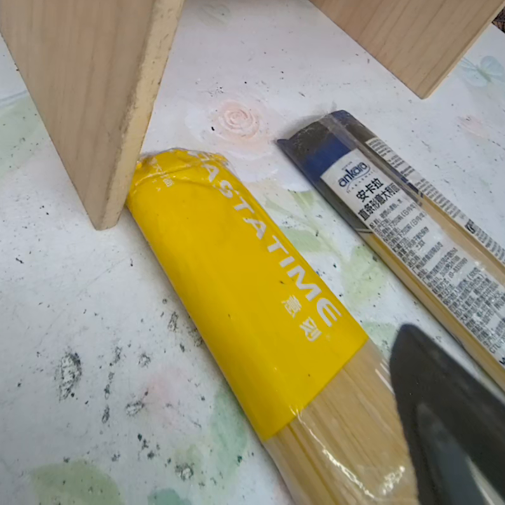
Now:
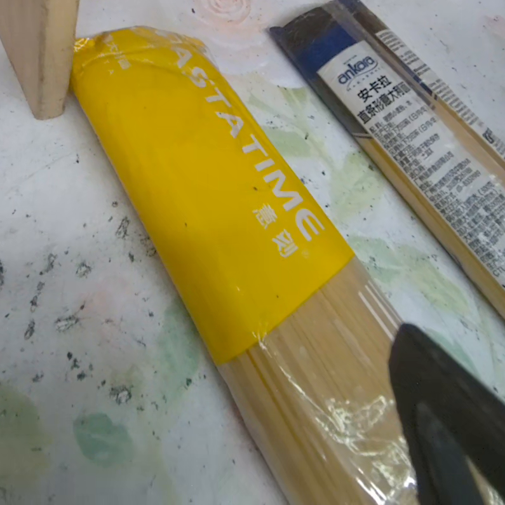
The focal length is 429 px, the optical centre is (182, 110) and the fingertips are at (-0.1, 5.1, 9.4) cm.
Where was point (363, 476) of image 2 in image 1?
out of view
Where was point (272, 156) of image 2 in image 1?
[292, 254]
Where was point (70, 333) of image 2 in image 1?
[138, 416]
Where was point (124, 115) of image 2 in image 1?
[171, 224]
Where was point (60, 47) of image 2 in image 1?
[124, 174]
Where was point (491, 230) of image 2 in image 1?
[482, 310]
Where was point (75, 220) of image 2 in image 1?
[134, 316]
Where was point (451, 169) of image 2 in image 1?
[442, 257]
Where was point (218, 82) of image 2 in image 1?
[241, 192]
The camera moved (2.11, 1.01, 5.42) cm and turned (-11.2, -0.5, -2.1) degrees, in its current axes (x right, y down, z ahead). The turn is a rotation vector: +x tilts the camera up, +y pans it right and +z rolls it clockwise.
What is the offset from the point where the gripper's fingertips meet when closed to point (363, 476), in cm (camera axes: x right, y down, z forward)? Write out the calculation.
Same point in image 1: out of view, so can't triangulate
Estimated depth: about 14.5 cm
Right of the camera: about 6.1 cm
Down from the camera: about 11.6 cm
From the fingertips = (right, down, depth) - fingertips = (6.1, 11.6, 14.5) - (-0.1, 5.1, 9.4) = (6.2, 6.5, 5.1) cm
Between the fingers? no
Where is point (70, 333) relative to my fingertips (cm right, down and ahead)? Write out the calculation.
Same point in image 1: (138, 416)
Lens distortion: small
Corrected for the turn = (138, 416) rotated by (11.2, 0.5, 2.1) degrees = (138, 302)
Parallax in x = 138 - 70 = 68 px
Pixels from centre = 138 - 182 = -44 px
Depth = (focal length * move right - pixels from centre * move ahead) / parallax = (429 * 2.11 - (-44) * 5.42) / 68 = (905.19 - (-238.48)) / 68 = 1143.67 / 68 = 16.8 cm
Right of the camera: about -4.4 cm
Down from the camera: about 8.2 cm
From the fingertips = (right, down, depth) - fingertips = (-4.4, 8.2, 16.8) - (-0.1, 5.1, 9.4) = (-4.3, 3.1, 7.4) cm
Between the fingers? no
